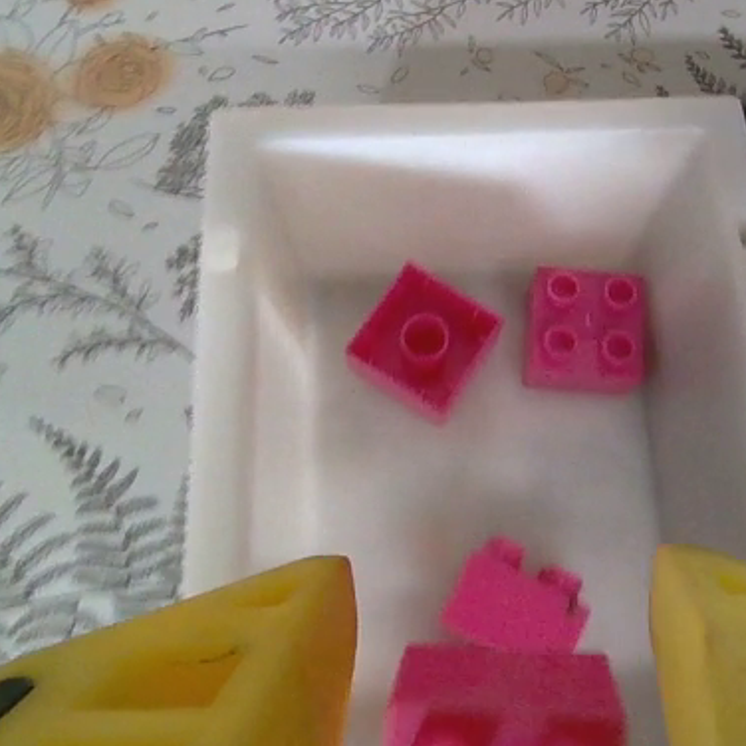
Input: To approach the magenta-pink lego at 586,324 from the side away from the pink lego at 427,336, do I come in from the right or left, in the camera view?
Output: right
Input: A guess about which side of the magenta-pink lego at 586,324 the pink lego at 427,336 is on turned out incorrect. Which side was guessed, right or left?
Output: right
